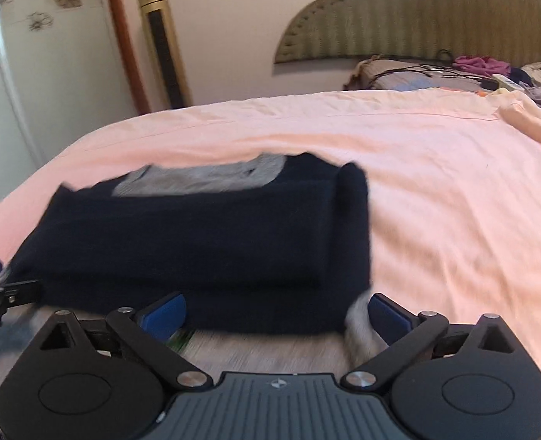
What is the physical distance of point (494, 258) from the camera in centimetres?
15.7

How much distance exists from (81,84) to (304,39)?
3.346 feet

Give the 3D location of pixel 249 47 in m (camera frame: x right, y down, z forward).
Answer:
(-0.103, -0.811, 1.184)

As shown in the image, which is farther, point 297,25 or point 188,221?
point 297,25

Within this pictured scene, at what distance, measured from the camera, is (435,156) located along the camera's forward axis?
27.8cm

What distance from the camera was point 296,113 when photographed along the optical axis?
457 mm

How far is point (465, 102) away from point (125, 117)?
4.939 feet

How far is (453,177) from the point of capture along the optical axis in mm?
240

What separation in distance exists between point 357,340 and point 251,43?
137.5 cm

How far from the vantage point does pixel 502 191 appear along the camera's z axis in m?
0.212

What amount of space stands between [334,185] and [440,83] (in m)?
0.782

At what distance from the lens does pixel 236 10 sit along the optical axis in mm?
1077

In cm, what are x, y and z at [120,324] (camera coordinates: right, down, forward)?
(-4.8, 3.3, 7.9)

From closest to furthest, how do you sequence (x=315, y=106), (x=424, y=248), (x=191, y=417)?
1. (x=191, y=417)
2. (x=424, y=248)
3. (x=315, y=106)

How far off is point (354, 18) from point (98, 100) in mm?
1229

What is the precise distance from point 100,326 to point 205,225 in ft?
0.463

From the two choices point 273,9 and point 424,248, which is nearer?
point 424,248

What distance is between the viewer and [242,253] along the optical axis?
184 millimetres

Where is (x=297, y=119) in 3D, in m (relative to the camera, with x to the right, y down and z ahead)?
(0.041, -0.156, 0.426)

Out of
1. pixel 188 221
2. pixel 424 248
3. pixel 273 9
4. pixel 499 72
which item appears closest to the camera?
pixel 424 248

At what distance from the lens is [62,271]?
0.203 meters

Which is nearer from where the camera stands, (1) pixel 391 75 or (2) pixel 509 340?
(2) pixel 509 340

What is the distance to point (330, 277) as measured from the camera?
0.166m
